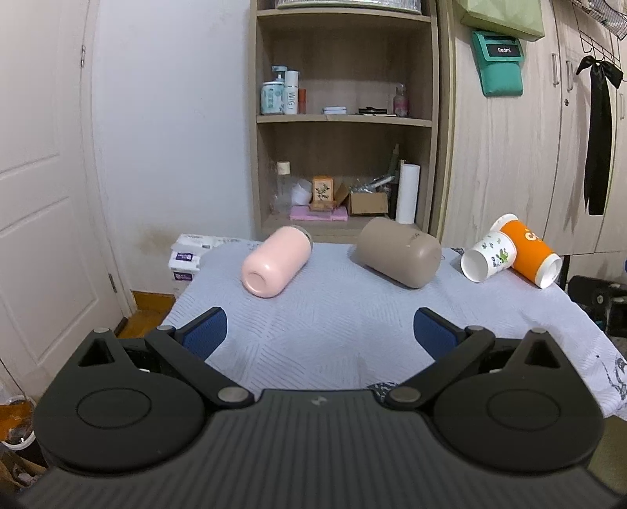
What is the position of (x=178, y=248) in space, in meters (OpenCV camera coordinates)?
(-0.474, 0.024, 0.925)

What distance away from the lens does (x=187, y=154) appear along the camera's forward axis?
1063 mm

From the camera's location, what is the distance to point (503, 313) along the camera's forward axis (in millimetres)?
317

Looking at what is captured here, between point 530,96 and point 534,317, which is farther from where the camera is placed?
point 530,96

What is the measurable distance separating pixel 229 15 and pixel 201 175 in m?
0.668

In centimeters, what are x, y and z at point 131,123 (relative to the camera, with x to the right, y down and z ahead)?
(-79.1, -50.5, 99.8)

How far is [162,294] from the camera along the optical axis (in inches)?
52.31

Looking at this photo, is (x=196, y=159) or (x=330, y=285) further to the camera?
(x=196, y=159)

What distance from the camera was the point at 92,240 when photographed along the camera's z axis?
3.405ft

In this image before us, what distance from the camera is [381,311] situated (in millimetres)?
338

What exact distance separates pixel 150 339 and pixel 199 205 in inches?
45.92

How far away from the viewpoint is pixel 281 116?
68.8cm

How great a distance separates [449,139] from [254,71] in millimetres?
513

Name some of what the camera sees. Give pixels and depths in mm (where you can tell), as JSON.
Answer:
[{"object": "taupe cup", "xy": [398, 250], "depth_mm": 365}, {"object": "white door", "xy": [39, 195]}, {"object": "pink cup", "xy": [274, 262], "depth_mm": 349}, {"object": "pale blue cloth", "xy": [333, 313], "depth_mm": 332}, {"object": "orange cup", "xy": [529, 250], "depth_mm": 376}]

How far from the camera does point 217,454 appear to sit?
4.1 cm

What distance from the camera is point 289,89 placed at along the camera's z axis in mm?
694

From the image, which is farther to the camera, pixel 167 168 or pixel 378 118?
pixel 167 168

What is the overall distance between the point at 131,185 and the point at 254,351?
3.897 ft
